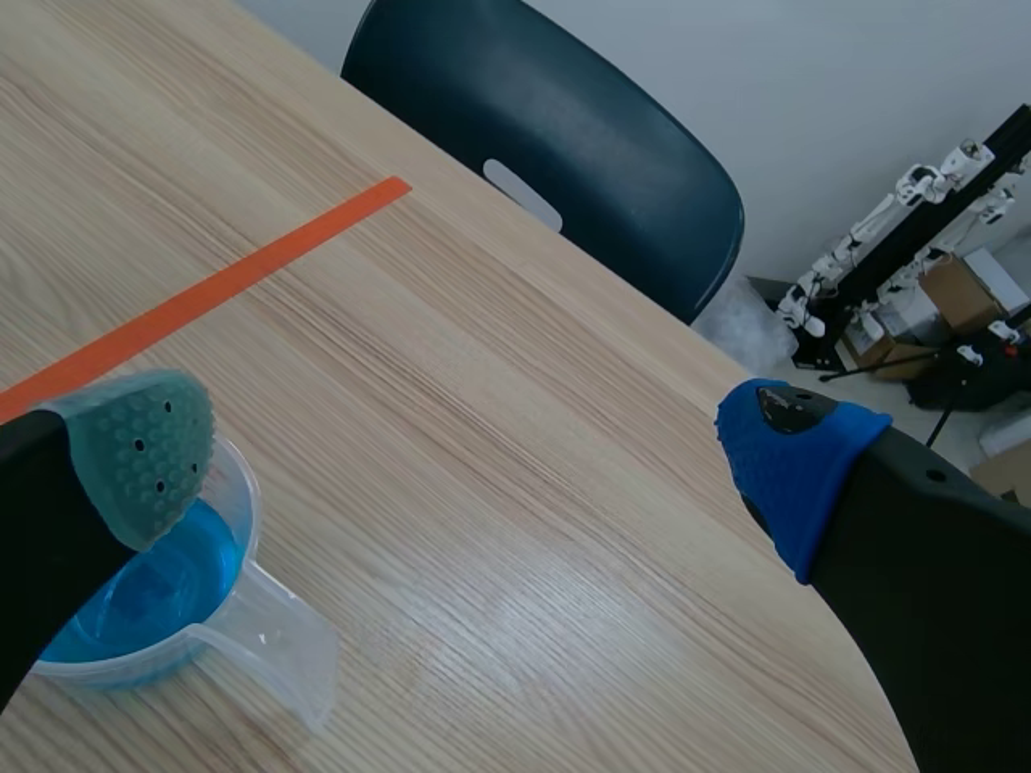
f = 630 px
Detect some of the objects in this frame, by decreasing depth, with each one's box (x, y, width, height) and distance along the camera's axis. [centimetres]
cardboard box: [963, 248, 68, 68]; 170.7 cm
cardboard box: [843, 322, 93, 58]; 169.4 cm
cardboard box: [920, 258, 85, 77]; 166.3 cm
clear plastic bag: [693, 277, 104, 98]; 157.7 cm
dark teal chair: [342, 0, 402, 322]; 58.6 cm
orange tape strip: [0, 177, 411, 247]; 32.9 cm
clear plastic measuring cup: [32, 435, 306, 296]; 20.8 cm

